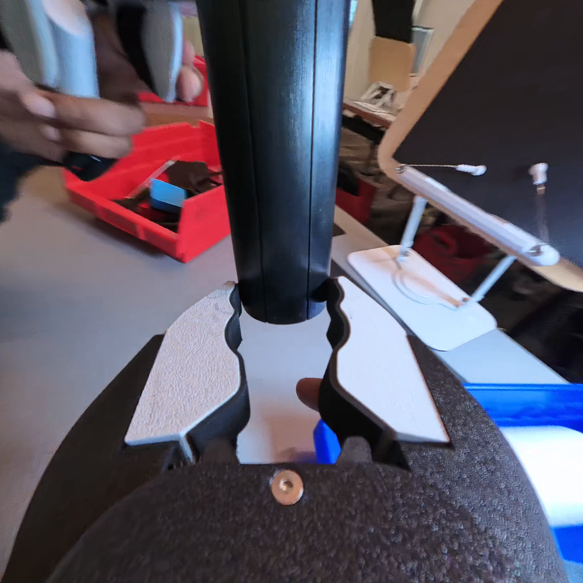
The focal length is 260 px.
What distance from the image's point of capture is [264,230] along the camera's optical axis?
10.3 centimetres

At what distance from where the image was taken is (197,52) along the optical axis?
4.600 meters

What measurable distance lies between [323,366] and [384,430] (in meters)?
0.256

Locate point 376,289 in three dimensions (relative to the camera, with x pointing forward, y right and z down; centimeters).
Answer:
(43.4, 13.7, -0.2)

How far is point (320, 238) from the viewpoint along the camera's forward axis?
111 mm

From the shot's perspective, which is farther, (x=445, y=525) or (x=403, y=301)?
(x=403, y=301)

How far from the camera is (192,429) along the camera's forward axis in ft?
0.201

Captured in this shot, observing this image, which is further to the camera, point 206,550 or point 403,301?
point 403,301

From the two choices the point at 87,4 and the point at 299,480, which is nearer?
the point at 299,480

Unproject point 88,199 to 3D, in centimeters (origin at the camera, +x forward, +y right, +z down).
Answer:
(36.7, -28.2, -12.7)

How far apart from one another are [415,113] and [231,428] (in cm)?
46.5

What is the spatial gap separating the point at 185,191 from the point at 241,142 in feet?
1.333

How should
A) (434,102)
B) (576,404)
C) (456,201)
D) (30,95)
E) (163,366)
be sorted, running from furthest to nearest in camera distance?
(434,102) → (456,201) → (576,404) → (30,95) → (163,366)

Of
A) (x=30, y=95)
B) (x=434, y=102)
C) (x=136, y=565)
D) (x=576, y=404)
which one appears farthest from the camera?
(x=434, y=102)

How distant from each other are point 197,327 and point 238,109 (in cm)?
7.2

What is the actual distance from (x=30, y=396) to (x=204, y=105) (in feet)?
2.924

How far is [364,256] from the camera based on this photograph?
0.497 meters

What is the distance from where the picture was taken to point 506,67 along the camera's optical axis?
0.315m

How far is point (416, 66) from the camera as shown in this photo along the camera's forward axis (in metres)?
2.504

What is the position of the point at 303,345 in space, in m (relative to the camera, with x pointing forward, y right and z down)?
(0.327, 0.014, 0.068)

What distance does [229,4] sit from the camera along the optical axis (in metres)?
0.072

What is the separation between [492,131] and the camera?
1.043 ft

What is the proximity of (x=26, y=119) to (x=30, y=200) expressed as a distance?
14.07 inches
